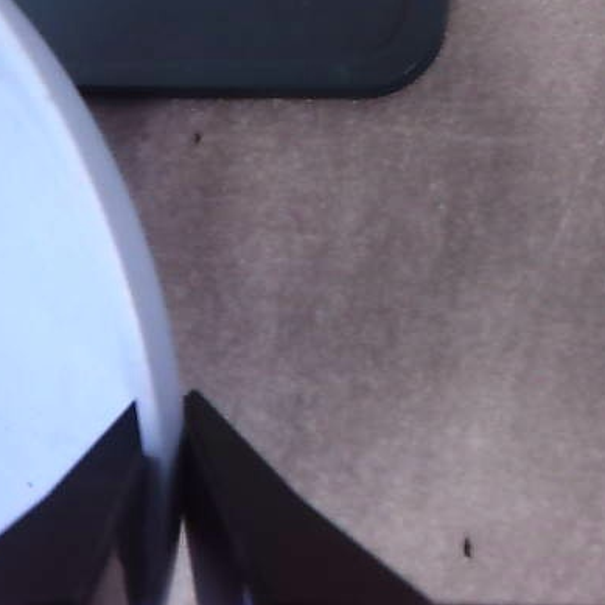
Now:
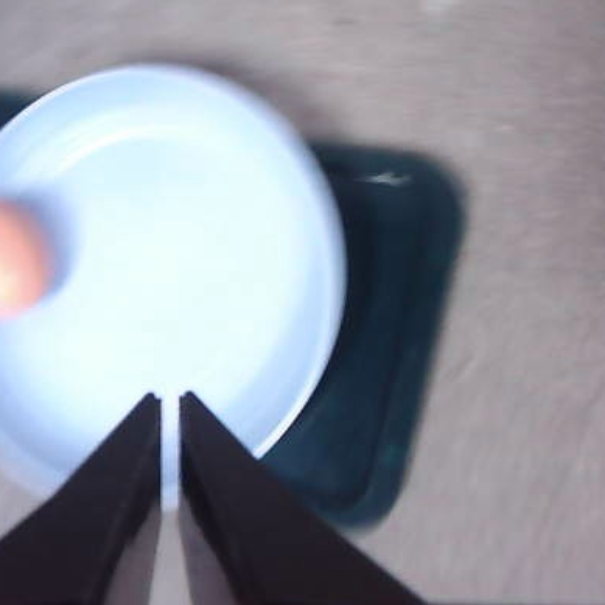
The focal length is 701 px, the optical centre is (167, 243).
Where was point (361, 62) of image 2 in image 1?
out of view
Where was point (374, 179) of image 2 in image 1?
out of view
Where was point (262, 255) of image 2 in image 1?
out of view
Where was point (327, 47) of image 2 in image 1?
out of view
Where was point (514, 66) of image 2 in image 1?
out of view
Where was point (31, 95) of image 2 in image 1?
out of view
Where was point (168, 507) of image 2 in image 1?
moved
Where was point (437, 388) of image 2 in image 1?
out of view
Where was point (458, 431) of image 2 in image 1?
out of view
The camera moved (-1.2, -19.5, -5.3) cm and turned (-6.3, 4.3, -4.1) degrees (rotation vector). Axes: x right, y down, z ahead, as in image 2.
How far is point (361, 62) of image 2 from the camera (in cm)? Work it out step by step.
Same point in image 1: out of view, so can't triangulate
Estimated depth ≈ 31.8 cm
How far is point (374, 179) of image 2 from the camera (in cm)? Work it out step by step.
Same point in image 1: out of view, so can't triangulate
Estimated depth ≈ 30.5 cm
